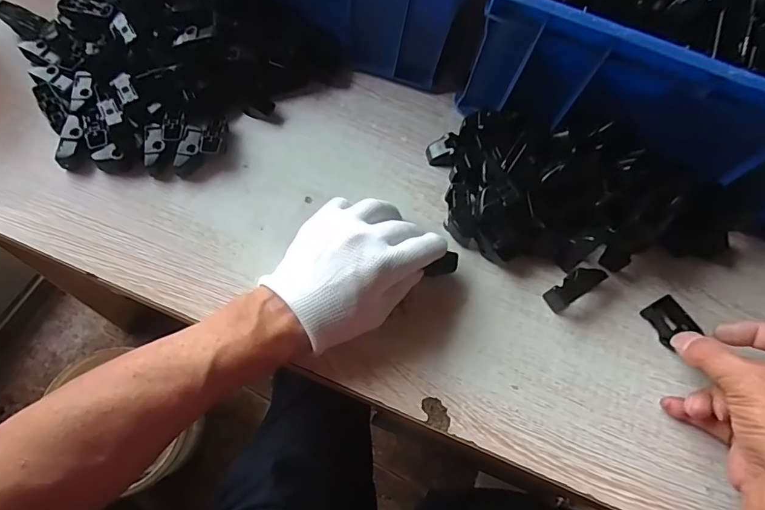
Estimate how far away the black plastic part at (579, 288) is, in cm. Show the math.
Edge pixels: (549, 307), (602, 269)
Real span ≈ 5.3 cm
Span in pixels = √((602 − 549)² + (307 − 269)²) = 65 px
Focal length ≈ 460 px
Distance = focal length × real span / span in pixels = 460 × 5.3 / 65 = 37.5 cm
